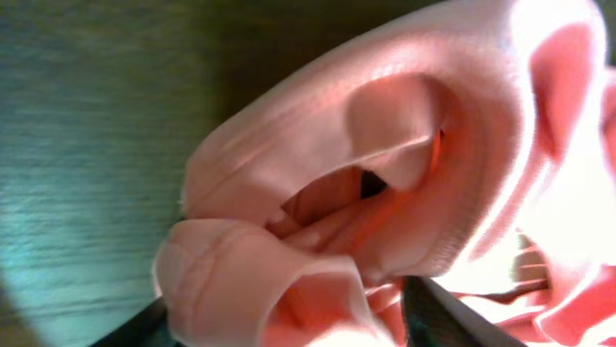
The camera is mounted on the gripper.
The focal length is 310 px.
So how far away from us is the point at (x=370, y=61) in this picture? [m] Roughly 0.073 meters from the viewpoint.
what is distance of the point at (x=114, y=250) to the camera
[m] It's roughly 0.088 meters from the lens.
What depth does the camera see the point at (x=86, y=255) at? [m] 0.087 meters, roughly.
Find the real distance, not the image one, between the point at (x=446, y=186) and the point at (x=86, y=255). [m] Close to 0.104 meters.
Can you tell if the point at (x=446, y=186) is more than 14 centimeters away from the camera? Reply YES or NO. NO.
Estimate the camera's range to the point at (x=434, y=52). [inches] The camera is 2.9 inches from the point at (x=434, y=52).
